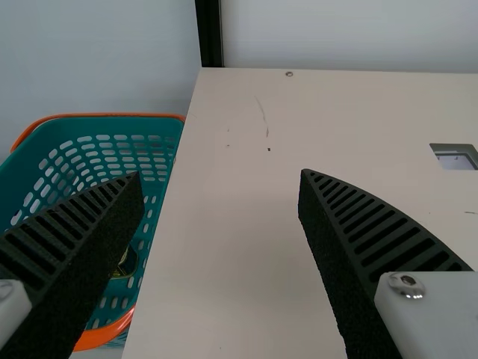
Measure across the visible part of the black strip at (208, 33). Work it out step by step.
Actual size ≈ 3.9 cm
Edges: (199, 34), (221, 32)
Size in the image = sqrt((221 - 199)^2 + (34 - 32)^2) = 22 px
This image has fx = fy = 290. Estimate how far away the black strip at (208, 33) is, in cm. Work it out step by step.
Depth = focal length * actual size / size in the image = 290 * 3.9 / 22 = 51.4 cm
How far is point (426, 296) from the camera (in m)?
0.064
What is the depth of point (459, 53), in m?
0.555
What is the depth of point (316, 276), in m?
0.291
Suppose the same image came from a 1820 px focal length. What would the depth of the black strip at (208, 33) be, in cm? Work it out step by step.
Depth = focal length * actual size / size in the image = 1820 * 3.9 / 22 = 322.6 cm
